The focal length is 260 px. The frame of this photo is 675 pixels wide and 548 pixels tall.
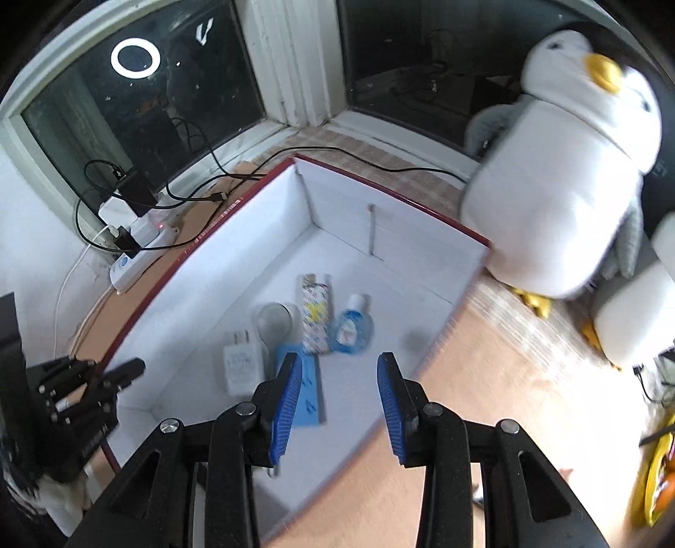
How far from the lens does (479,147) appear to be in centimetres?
21.0

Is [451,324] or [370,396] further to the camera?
[370,396]

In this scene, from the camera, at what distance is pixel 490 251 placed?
0.154 meters

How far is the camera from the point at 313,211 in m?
0.279

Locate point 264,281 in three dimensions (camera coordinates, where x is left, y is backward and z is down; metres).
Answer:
(0.081, -0.278, -0.012)

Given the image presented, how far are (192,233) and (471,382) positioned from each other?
15.58 inches

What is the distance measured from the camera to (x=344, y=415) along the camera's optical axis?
8.30 inches

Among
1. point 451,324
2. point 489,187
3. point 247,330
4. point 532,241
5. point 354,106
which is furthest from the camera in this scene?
point 354,106

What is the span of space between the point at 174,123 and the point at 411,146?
386 millimetres

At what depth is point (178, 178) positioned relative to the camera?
0.358 metres

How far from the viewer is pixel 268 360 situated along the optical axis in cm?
23.7

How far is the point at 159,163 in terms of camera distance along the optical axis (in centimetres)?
31.7

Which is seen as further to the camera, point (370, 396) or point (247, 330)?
point (247, 330)

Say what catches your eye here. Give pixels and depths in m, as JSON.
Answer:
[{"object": "lighter", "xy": [315, 320], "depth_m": 0.239}]

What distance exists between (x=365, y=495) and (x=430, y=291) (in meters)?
0.208

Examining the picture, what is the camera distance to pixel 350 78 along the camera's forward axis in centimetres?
35.1

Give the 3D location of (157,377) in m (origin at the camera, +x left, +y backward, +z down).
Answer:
(0.191, -0.216, 0.090)

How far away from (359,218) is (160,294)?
0.623 feet
